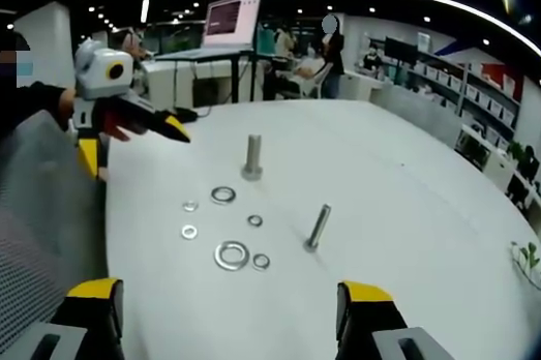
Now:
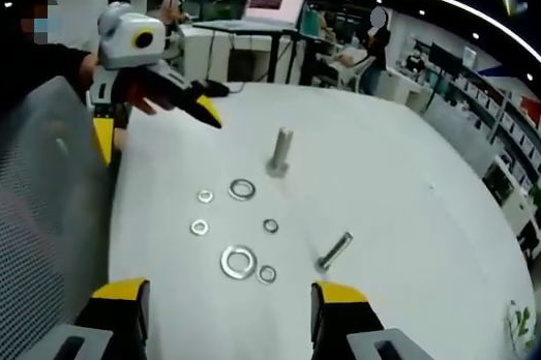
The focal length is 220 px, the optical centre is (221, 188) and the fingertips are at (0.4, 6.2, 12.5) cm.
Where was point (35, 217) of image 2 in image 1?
[32, 236]
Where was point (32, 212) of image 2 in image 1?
[29, 231]
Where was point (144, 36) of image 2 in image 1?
[116, 68]
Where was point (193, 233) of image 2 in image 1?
[184, 237]
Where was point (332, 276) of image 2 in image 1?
[323, 255]
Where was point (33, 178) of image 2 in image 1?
[28, 200]
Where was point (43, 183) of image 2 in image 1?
[38, 204]
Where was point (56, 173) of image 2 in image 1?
[48, 195]
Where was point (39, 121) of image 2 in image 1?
[29, 148]
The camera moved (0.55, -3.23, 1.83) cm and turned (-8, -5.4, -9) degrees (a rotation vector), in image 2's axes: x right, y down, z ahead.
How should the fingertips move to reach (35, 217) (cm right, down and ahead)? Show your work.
Match in image 1: (32, 236)
Lens distortion: too large to triangulate
Depth by eye ≈ 15.0 cm
Right of the camera ≈ -17.4 cm
Down from the camera ≈ 2.7 cm
From the fingertips = (right, down, depth) - fingertips = (-17.4, 2.7, 15.0) - (0.4, 6.2, 12.5) = (-17.8, -3.5, 2.5) cm
Would the fingertips close on that exact spot? no
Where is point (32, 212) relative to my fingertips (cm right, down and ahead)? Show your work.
Match in image 1: (29, 231)
Lens distortion: too large to triangulate
Depth by eye ≈ 14.7 cm
Right of the camera ≈ -17.5 cm
Down from the camera ≈ 2.2 cm
From the fingertips = (right, down, depth) - fingertips = (-17.5, 2.2, 14.7) - (0.4, 6.2, 12.5) = (-17.9, -4.0, 2.2) cm
Would the fingertips close on that exact spot? no
